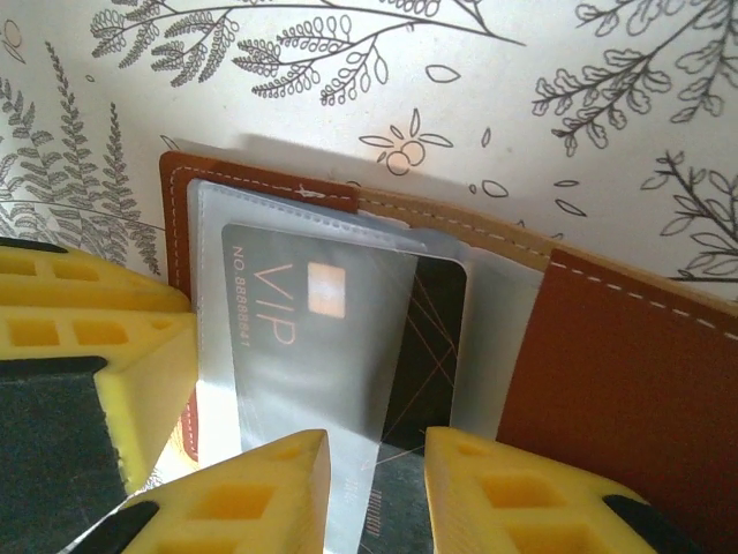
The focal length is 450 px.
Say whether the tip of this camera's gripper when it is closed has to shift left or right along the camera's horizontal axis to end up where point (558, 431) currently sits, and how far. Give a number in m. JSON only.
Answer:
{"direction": "right", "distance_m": 0.032}

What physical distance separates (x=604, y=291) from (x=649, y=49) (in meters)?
0.038

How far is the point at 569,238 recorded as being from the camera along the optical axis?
0.273ft

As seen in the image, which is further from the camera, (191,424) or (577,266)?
(191,424)

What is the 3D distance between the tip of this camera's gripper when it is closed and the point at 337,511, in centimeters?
3.4

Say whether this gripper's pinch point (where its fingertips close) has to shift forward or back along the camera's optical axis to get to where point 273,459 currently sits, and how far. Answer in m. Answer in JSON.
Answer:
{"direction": "back", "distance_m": 0.017}

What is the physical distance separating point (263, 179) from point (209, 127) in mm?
21

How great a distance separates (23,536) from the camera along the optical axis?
0.085m

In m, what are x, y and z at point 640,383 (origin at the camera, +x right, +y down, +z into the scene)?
(0.044, 0.018, 0.073)

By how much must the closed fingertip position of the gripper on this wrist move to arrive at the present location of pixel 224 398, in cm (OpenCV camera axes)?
(-4.3, -0.1, 3.4)

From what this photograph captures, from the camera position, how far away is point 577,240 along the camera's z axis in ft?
0.271

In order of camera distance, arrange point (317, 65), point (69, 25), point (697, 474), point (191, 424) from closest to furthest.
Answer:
point (697, 474) → point (317, 65) → point (69, 25) → point (191, 424)

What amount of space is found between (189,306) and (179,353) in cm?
2.1

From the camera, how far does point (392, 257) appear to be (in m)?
0.089

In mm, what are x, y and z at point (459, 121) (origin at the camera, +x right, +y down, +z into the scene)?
(17, -29, 85)

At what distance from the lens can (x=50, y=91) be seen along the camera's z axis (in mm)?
133

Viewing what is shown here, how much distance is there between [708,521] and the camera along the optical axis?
7.2 cm

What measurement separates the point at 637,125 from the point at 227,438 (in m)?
0.127

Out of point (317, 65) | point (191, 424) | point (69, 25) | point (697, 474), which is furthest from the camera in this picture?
point (191, 424)

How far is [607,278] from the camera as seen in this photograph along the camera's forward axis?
0.074 m

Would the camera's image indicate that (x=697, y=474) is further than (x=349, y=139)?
No

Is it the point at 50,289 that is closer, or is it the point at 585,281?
the point at 585,281

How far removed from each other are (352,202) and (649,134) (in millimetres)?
56

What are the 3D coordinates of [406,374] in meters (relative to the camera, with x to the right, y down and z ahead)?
(0.007, 0.020, 0.094)

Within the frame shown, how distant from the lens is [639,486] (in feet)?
0.252

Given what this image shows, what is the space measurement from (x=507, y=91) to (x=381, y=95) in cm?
2.5

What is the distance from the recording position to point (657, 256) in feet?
0.255
